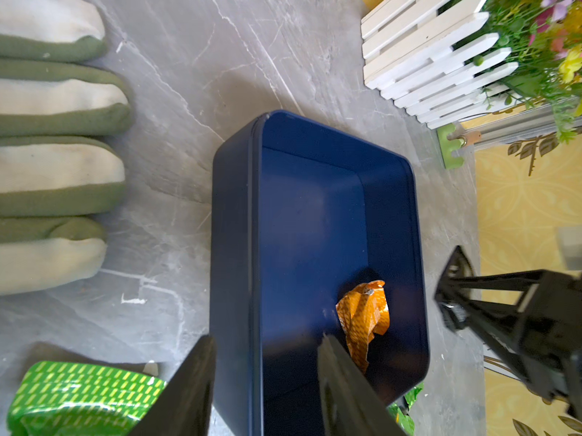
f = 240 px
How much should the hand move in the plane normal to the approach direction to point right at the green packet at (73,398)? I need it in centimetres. Left 9.4 centimetres, down 4.3 centimetres.
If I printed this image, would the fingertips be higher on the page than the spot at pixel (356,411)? Yes.
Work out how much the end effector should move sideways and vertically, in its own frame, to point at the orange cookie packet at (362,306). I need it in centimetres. Right 9.1 centimetres, down 8.6 centimetres.
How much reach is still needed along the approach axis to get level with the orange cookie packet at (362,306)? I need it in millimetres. 101 millimetres.
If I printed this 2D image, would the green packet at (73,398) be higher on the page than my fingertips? No.
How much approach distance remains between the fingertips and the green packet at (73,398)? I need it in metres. 0.006 metres.
